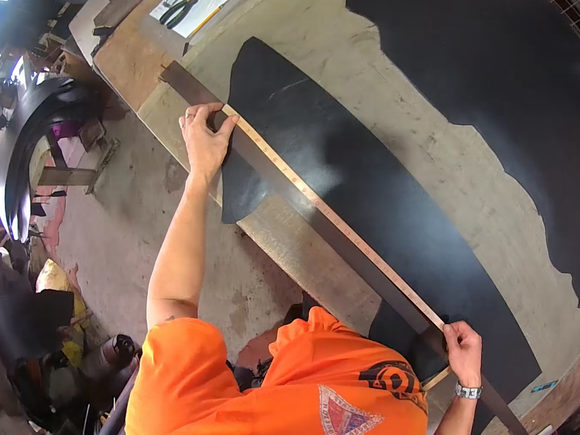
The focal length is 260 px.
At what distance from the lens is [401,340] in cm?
46.6

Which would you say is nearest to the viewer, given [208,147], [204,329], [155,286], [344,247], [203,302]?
[204,329]

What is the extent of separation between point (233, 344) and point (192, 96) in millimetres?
1405

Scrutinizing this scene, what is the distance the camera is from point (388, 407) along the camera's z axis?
0.216 meters

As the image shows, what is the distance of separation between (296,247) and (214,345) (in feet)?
0.849

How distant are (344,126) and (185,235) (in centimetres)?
32.9

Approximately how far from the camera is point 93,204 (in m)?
1.544

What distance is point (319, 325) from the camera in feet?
1.537

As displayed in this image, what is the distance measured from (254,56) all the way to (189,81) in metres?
0.148

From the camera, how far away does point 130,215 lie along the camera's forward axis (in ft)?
4.870

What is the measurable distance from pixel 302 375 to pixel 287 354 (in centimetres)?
8.2

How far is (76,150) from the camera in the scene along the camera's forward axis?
1.612m

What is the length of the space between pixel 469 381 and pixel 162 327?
0.496 metres

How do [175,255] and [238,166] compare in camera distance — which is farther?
[238,166]

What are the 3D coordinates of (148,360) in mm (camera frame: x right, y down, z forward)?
(-147, 143, 211)

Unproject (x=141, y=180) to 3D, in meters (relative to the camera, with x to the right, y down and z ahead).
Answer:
(-0.940, -0.245, 1.459)

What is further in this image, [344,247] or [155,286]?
[344,247]

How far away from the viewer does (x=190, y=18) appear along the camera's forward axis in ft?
1.588

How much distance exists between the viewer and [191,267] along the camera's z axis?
36.9 cm

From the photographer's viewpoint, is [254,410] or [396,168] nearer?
[254,410]

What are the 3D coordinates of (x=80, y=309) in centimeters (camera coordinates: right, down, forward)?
(-175.5, 72.1, 155.7)

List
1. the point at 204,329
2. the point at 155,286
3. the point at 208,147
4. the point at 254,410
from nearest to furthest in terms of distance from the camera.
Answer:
the point at 254,410 → the point at 204,329 → the point at 155,286 → the point at 208,147

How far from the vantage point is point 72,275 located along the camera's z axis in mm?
1601
